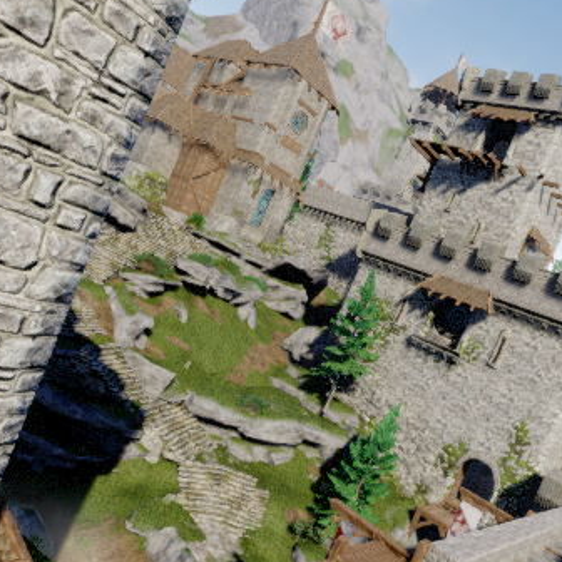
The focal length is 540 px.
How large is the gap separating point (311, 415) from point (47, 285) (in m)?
31.6

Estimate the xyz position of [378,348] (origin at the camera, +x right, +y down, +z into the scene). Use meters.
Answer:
(7.60, 5.23, 40.01)

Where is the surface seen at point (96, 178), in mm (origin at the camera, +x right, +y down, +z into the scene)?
(-2107, -1164, 7120)

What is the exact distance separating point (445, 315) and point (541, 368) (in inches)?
333

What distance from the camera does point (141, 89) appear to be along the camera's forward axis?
7.24 meters

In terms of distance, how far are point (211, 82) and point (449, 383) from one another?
39390 millimetres

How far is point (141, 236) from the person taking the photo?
4273cm

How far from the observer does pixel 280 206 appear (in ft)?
176

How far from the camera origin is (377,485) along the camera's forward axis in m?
28.1

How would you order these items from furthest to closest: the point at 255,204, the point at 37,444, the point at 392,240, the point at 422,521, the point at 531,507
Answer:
the point at 255,204
the point at 392,240
the point at 422,521
the point at 531,507
the point at 37,444

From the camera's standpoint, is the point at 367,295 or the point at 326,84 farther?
the point at 326,84

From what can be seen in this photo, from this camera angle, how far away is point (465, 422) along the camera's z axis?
33.6 meters

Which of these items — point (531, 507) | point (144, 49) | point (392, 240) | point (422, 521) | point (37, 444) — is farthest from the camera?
point (392, 240)

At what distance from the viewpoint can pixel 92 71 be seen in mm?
6766

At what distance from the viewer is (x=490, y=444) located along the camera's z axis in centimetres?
3199

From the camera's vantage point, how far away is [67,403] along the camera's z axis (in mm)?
27977

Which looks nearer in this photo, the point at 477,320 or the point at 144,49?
the point at 144,49

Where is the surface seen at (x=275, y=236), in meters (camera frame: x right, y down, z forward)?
(-0.14, -4.10, 54.70)

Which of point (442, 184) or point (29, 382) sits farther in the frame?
point (442, 184)

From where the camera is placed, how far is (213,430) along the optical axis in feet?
109

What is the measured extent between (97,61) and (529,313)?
3179cm

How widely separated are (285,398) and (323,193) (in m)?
35.9

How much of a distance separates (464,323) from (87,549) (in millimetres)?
26396
